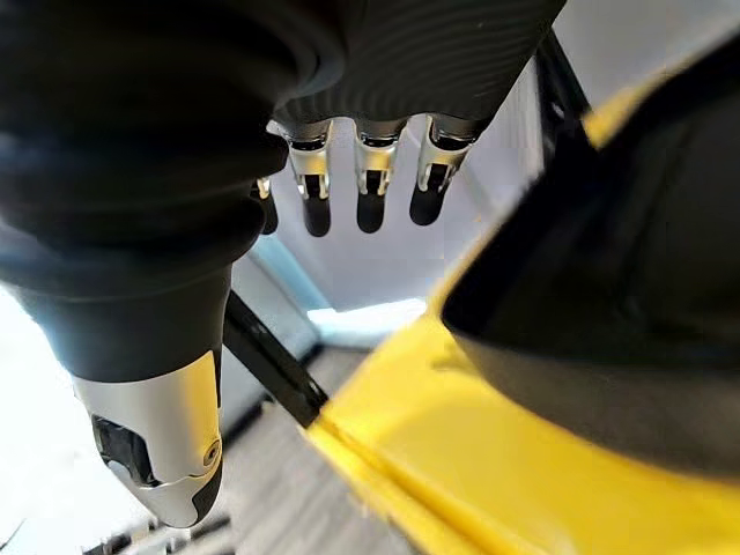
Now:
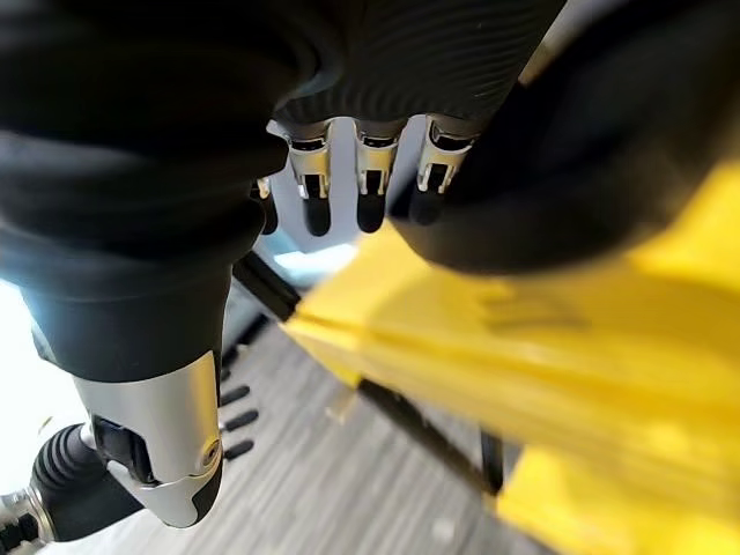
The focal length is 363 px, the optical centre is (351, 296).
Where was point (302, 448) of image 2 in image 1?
[317, 538]
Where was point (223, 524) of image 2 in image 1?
out of view
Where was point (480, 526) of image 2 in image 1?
out of view
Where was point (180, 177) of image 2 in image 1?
on the gripper
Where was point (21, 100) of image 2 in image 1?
on the gripper
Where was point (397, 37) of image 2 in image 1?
on the gripper
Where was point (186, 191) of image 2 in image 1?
on the gripper
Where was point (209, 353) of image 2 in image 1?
on the gripper
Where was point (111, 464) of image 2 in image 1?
on the gripper
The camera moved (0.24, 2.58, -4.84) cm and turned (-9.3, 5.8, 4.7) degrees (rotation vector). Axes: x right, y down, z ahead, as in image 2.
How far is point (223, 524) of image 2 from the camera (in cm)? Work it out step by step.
Match in image 1: out of view, so can't triangulate
Depth ~ 101.9 cm
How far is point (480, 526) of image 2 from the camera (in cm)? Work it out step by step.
Match in image 1: out of view, so can't triangulate
Depth ~ 61.6 cm
